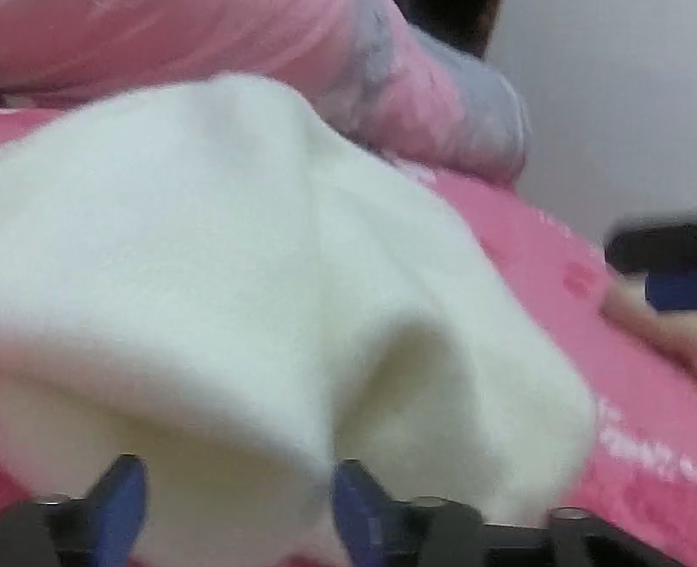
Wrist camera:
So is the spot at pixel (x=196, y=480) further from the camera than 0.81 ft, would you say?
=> No.
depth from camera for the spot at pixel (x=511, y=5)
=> About 6.7 ft.
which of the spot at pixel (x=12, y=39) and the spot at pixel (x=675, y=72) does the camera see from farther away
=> The spot at pixel (x=675, y=72).
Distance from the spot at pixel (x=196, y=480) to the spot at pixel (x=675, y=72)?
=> About 5.9 ft.
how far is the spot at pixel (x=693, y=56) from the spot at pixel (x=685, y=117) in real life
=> About 0.6 ft.
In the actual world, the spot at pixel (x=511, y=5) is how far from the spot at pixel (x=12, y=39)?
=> About 6.1 ft.
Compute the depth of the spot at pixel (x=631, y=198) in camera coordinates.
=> About 5.5 ft.
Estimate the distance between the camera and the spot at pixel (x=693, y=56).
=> About 4.9 ft.
